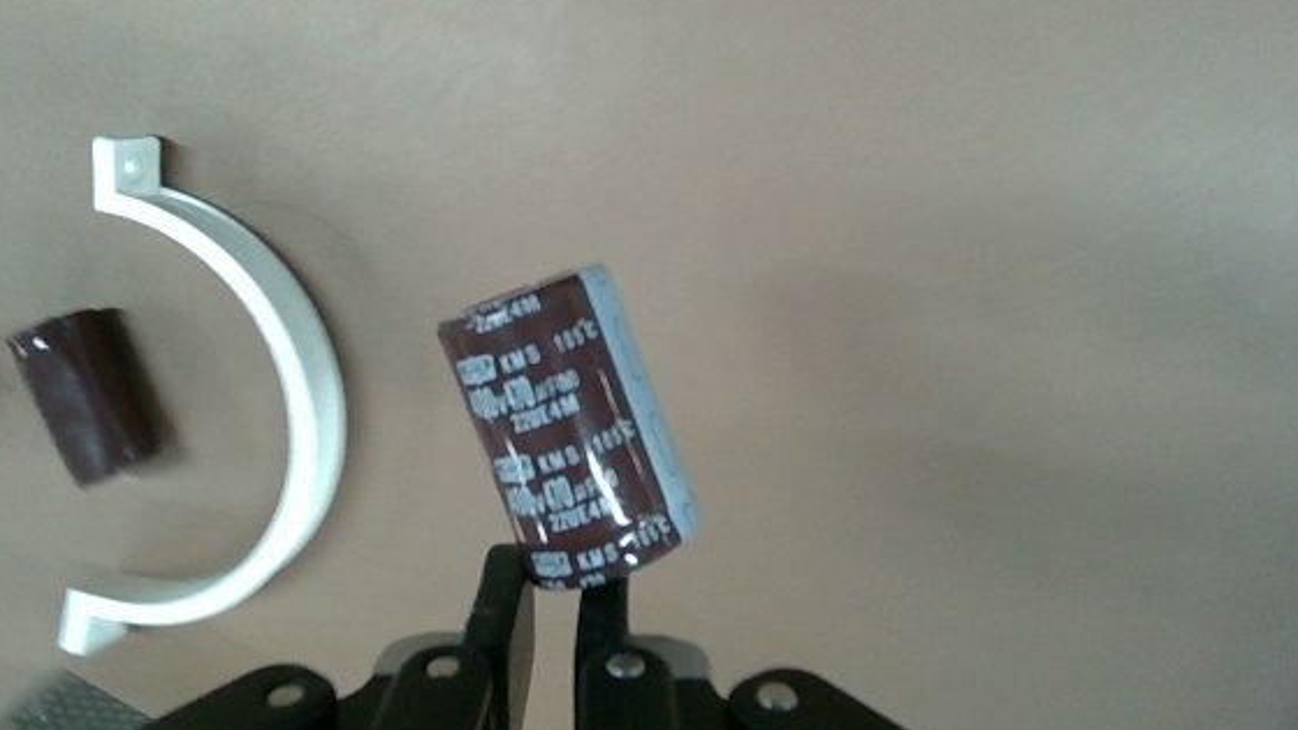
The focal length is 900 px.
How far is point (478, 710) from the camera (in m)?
0.110
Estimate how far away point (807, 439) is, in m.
0.301
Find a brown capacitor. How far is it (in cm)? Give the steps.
Pixel: (77, 360)
Opposite edges: (59, 317), (122, 469)
Span in the image = √((122 − 59)² + (469 − 317)²) = 165 px
Physical span ≈ 5.9 cm
Depth = focal length × physical span ÷ span in the image = 900 × 5.9 ÷ 165 = 32.2 cm
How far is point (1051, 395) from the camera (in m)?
0.286
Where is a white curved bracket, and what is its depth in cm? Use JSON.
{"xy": [119, 603], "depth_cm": 33.3}
